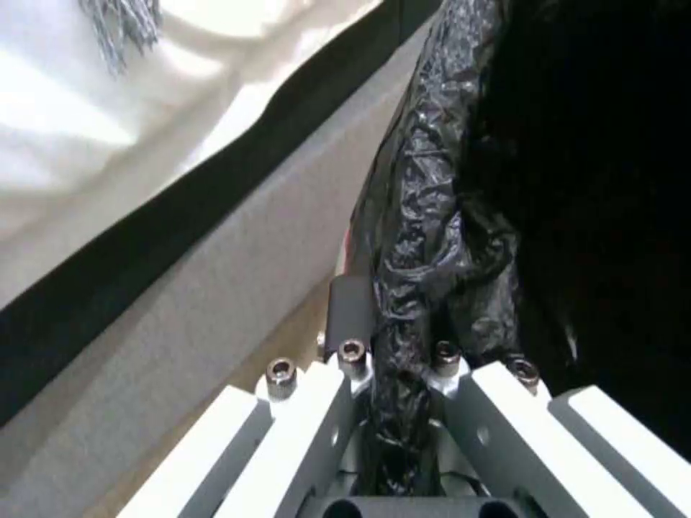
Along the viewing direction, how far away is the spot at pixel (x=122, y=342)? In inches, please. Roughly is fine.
12 inches
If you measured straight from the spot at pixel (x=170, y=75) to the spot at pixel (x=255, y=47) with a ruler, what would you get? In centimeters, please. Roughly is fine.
7 centimeters
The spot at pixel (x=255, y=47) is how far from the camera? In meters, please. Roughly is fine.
0.23 meters
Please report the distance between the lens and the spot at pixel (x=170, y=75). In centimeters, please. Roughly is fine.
18 centimeters
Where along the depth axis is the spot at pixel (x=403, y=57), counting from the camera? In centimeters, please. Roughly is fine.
50 centimeters
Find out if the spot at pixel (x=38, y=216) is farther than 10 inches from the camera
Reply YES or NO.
NO
